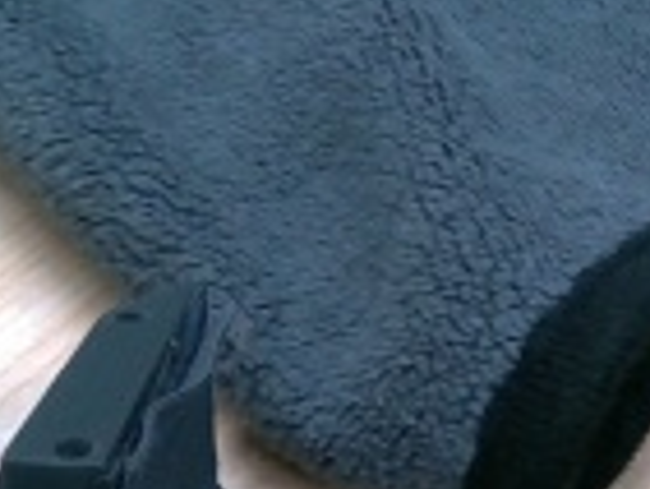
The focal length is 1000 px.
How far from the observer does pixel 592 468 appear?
0.351 ft

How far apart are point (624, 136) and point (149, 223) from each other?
0.264ft

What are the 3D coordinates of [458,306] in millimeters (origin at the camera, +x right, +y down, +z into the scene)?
(15, 7, 113)

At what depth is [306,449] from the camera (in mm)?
109

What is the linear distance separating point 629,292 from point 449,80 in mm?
48

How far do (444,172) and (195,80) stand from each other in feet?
0.13

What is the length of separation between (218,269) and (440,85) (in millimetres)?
46

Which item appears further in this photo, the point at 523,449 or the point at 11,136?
the point at 11,136

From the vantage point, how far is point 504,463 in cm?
10.3

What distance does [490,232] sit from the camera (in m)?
0.12

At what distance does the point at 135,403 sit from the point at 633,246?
73 mm

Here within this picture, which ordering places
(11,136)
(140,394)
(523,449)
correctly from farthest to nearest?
(11,136)
(523,449)
(140,394)

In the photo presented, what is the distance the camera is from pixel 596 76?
171 mm

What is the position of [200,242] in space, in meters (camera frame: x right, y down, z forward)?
(-0.015, 0.000, 0.123)

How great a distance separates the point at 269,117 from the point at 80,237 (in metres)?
0.03

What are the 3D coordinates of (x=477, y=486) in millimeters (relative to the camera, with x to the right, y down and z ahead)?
(17, 27, 108)

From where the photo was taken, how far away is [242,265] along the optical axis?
122 millimetres

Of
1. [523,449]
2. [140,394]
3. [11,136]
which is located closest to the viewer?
[140,394]

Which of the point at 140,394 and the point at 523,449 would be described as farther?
the point at 523,449

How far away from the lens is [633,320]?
0.11m

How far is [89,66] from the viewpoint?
5.79 inches

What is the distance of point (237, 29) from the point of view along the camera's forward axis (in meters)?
0.15

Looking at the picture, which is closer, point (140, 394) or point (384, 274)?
point (140, 394)
